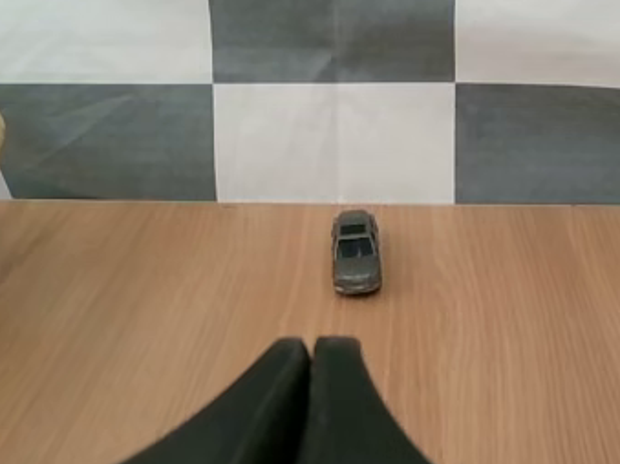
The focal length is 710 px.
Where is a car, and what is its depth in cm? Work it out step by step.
Pixel: (355, 229)
Opposite edges: (334, 253), (380, 251)
Size in the image = √((380 - 334)² + (253 - 251)²) = 46 px
Actual size ≈ 2.5 cm
Distance = focal length × actual size / size in the image = 710 × 2.5 / 46 = 38.6 cm
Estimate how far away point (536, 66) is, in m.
0.438
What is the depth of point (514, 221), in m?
0.448
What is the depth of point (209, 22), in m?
0.444
